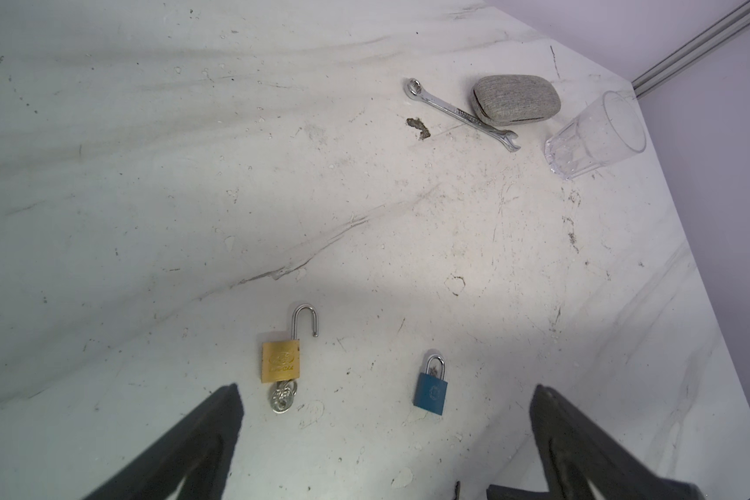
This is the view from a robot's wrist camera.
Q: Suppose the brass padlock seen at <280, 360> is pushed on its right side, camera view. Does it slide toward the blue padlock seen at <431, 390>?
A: no
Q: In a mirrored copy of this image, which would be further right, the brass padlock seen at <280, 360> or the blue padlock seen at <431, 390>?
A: the brass padlock
